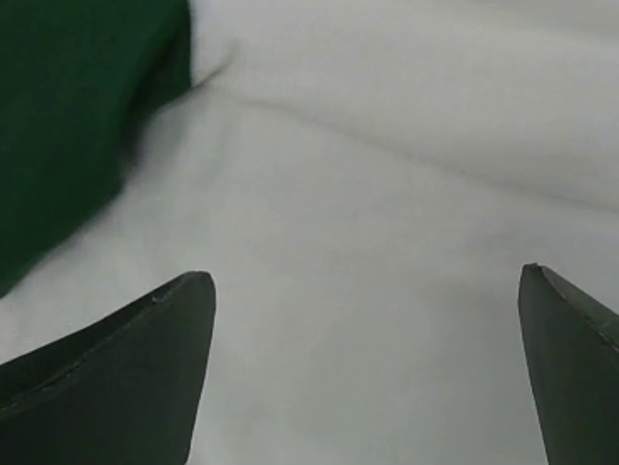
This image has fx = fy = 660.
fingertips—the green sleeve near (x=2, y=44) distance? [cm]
23.0 centimeters, roughly.
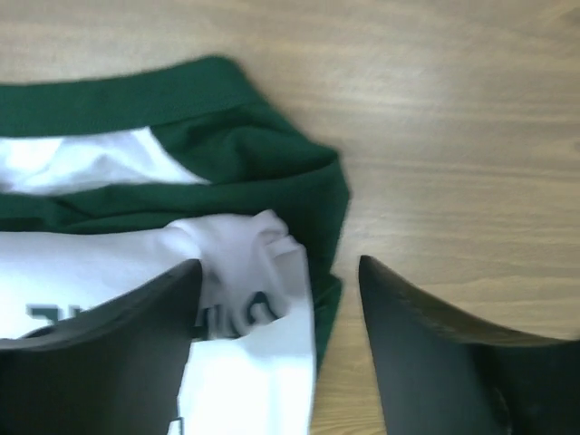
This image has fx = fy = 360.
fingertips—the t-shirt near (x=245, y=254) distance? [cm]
1.7 centimeters, roughly.
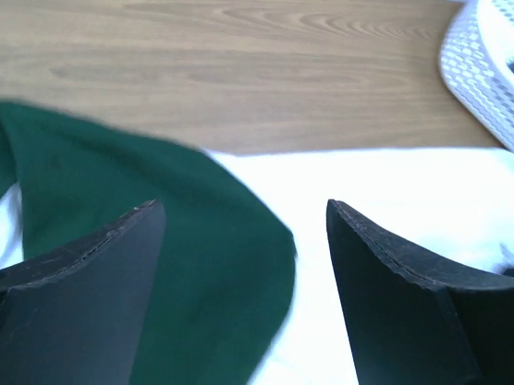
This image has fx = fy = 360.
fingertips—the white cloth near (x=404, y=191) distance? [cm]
30.1 centimeters, roughly.
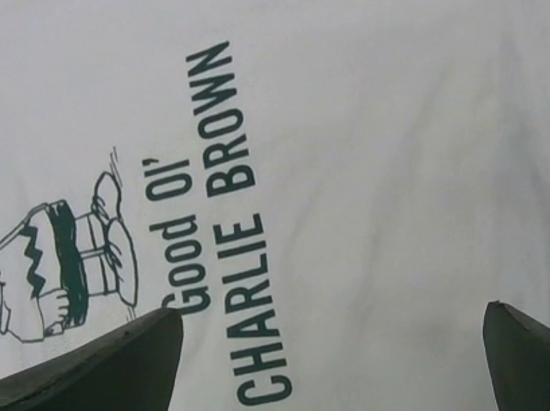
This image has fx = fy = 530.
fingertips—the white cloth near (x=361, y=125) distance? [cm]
15.9 centimeters, roughly.
